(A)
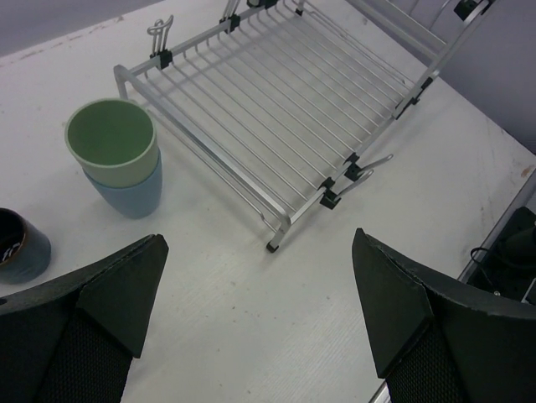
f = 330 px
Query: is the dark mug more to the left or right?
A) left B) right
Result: A) left
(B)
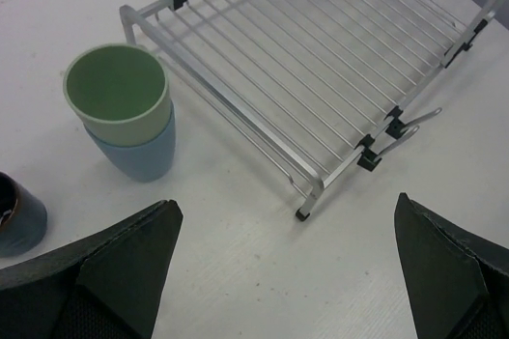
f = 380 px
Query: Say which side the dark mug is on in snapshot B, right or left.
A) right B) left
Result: B) left
